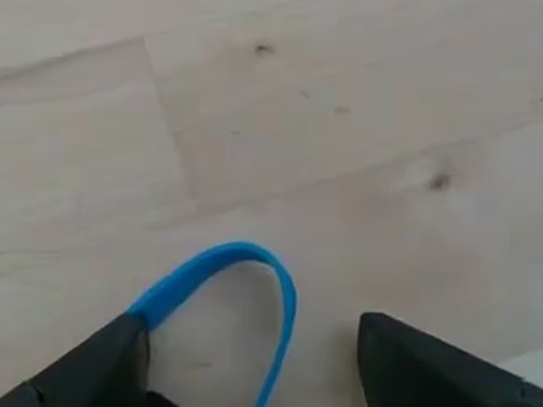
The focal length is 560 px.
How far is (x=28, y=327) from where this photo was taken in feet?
0.297

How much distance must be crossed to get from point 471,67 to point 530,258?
39mm

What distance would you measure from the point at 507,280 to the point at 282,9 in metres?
0.068

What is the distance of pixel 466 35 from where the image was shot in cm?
12.1

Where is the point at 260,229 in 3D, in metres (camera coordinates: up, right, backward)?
(-0.005, -0.002, -0.102)

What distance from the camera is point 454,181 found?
11.2 centimetres

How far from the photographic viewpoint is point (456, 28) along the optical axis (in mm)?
121

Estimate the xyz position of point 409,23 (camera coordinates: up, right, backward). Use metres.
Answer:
(0.037, 0.028, -0.120)

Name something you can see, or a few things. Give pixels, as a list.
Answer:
- blue ring (244,263)

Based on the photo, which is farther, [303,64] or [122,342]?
[303,64]

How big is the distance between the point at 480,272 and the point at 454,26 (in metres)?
0.051

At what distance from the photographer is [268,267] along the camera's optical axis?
10.3cm

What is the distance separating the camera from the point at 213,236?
100 millimetres

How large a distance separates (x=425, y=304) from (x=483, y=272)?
0.014 m

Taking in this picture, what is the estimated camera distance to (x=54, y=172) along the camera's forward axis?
0.097 metres

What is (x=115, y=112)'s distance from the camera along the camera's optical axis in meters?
0.102

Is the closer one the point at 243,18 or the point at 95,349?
the point at 95,349
